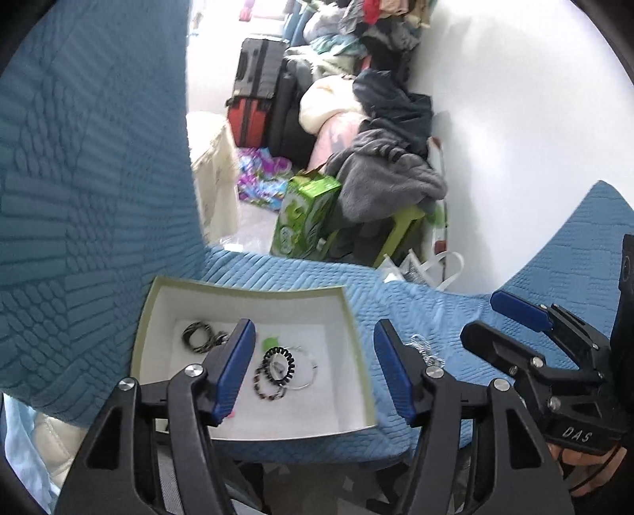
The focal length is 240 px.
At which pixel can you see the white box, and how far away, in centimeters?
[359, 359], 25.4 centimeters

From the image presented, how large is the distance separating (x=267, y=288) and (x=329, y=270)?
127 mm

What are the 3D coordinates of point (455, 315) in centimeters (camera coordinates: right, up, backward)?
(32.3, -12.2, -48.0)

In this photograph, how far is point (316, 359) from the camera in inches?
13.18

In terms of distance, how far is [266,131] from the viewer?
1.321 metres

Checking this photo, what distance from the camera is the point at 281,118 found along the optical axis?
1200mm

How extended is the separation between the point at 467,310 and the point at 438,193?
35.3 cm

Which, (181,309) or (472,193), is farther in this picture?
(472,193)

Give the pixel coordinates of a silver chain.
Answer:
[426,351]

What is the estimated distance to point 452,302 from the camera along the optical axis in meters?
0.503

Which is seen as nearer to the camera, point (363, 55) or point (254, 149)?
point (363, 55)

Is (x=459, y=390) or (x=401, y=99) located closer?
(x=459, y=390)

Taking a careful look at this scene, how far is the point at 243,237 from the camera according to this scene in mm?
1026

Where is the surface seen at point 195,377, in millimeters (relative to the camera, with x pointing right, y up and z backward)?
(-40, -40, -69)

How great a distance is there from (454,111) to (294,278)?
0.998 metres

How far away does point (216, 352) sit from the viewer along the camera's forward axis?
0.088 metres

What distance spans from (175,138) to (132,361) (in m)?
0.248

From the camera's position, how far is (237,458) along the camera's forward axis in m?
0.217

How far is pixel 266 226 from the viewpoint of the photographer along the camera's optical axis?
1.102 metres
